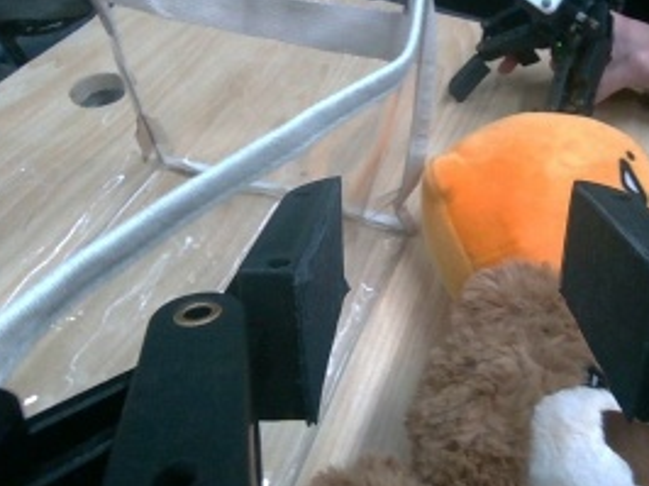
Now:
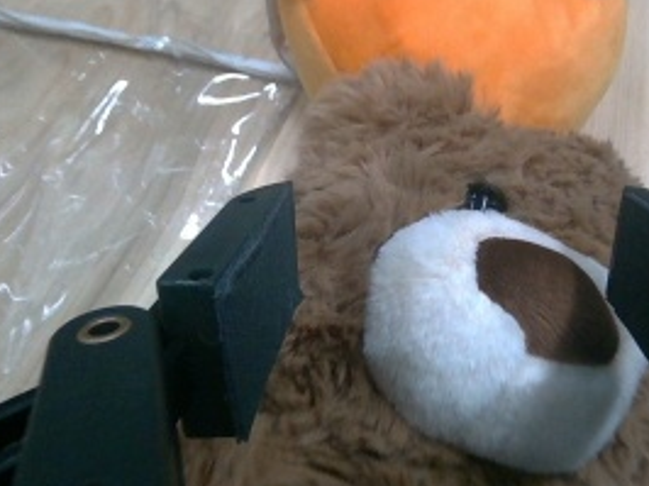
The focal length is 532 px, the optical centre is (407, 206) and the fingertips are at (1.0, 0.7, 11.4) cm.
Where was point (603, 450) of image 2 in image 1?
out of view
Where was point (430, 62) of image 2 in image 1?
[543, 264]
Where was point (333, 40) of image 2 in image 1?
[466, 233]
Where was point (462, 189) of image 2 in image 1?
[583, 372]
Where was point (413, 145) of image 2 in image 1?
[544, 334]
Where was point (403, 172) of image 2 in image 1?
[544, 356]
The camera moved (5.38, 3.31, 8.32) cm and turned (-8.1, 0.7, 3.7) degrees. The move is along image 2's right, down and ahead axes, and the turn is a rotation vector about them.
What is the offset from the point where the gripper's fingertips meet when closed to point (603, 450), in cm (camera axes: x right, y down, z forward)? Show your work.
In image 1: out of view, so can't triangulate
Depth by eye ≈ 12.2 cm
Right of the camera = (x - centre x) · depth / focal length = (603 - 407) · 12.2 / 532 = 4.5 cm
Down from the camera = (y - centre y) · depth / focal length = (450 - 206) · 12.2 / 532 = 5.6 cm
Offset = (right, down, depth) - fingertips = (4.5, 5.6, 12.2) - (1.0, 0.7, 11.4) = (3.5, 4.9, 0.8) cm
Between the fingers? no
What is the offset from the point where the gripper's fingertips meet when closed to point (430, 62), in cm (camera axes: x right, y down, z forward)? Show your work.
In image 1: (543, 264)
Lens distortion: small
With the camera's turn undone = (543, 264) rotated by (8.1, -0.7, -3.7) degrees = (537, 180)
Shift in y = 180 - 62 = 118 px
Pixels from centre = 180 - 206 = -26 px
Depth = (focal length · move down - pixels from centre · move ahead) / shift = (532 · 3.31 - (-26) · 8.32) / 118 = (1760.92 - (-216.32)) / 118 = 1977.24 / 118 = 16.8 cm
Right of the camera = (x - centre x) · depth / focal length = (430 - 407) · 16.8 / 532 = 0.7 cm
Down from the camera = (y - centre y) · depth / focal length = (62 - 206) · 16.8 / 532 = -4.5 cm
Offset = (right, down, depth) - fingertips = (0.7, -4.5, 16.8) - (1.0, 0.7, 11.4) = (-0.3, -5.2, 5.4) cm
Between the fingers? no
